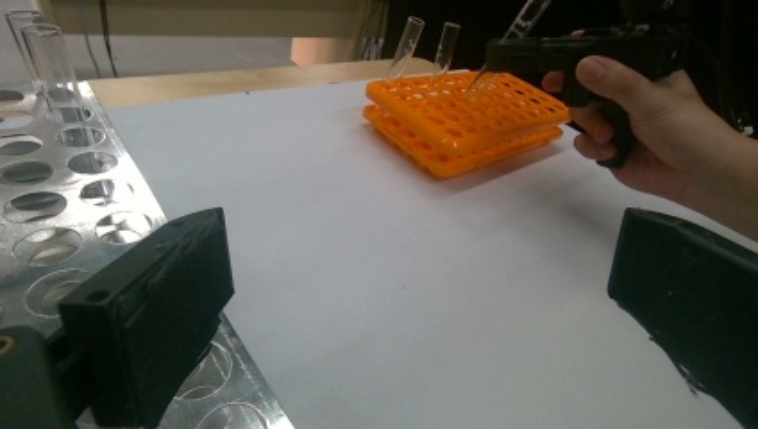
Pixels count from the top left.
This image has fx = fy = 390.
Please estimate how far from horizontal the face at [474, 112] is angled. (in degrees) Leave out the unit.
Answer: 1
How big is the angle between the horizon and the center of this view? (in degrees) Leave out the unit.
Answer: 39
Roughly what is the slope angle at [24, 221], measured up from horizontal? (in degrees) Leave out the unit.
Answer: 1
